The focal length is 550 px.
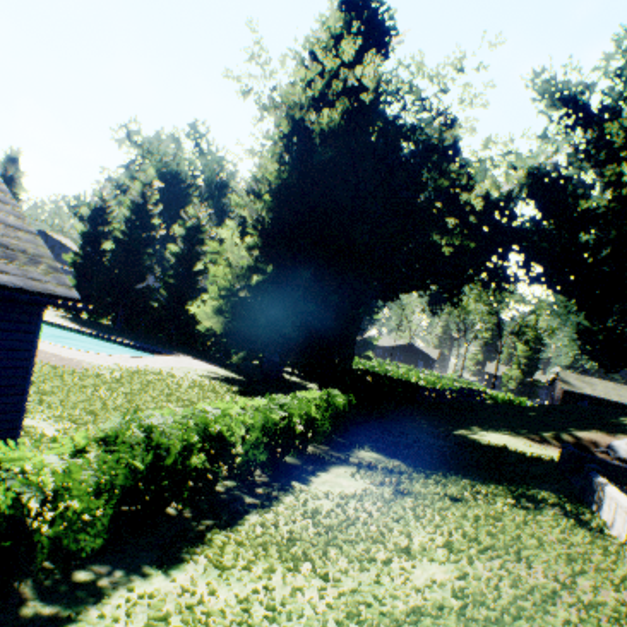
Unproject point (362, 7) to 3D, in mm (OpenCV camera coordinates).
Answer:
(2941, -17868, 35645)

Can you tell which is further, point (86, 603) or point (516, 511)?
point (516, 511)

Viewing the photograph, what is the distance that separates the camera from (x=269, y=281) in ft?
101

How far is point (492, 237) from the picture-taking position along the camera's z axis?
5180 centimetres

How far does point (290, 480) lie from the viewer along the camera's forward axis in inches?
532

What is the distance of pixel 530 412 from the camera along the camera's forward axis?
41729mm

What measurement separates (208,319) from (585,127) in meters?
33.9

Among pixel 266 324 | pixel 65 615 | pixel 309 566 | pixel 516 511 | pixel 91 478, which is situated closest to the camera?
pixel 65 615

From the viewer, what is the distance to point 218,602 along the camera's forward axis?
6.52 m

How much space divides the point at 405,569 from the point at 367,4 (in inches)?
1364

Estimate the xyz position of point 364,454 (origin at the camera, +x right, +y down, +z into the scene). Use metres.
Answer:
(1.83, 5.17, 19.21)

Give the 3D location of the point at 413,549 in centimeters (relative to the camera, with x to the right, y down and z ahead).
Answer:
(176, 414, 908)

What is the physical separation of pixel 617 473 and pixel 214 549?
18.1 meters

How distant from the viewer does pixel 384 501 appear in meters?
12.1

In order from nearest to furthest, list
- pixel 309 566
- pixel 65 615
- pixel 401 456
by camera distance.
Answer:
pixel 65 615 → pixel 309 566 → pixel 401 456

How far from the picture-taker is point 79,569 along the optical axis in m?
6.89

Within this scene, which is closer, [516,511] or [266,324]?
[516,511]

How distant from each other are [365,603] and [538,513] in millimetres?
7201

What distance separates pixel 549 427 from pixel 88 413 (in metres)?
28.5

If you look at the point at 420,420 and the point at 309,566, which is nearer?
the point at 309,566

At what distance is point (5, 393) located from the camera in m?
9.75

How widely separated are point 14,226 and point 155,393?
40.1 ft

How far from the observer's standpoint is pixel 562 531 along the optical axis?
36.1ft
